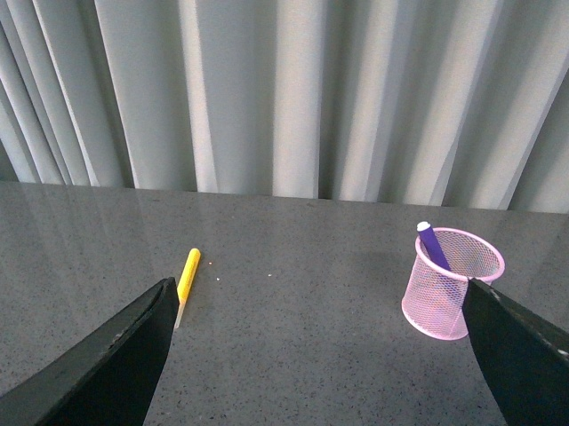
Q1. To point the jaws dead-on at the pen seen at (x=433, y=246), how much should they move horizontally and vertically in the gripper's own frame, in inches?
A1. right: 6.1 inches and down: 5.9 inches

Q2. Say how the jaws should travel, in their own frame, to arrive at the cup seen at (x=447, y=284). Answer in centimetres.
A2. right: 15.6 centimetres, down: 16.7 centimetres and forward: 19.8 centimetres

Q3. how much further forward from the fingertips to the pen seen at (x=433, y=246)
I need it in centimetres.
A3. 24.1 centimetres

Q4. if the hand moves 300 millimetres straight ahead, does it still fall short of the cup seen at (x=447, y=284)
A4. nope

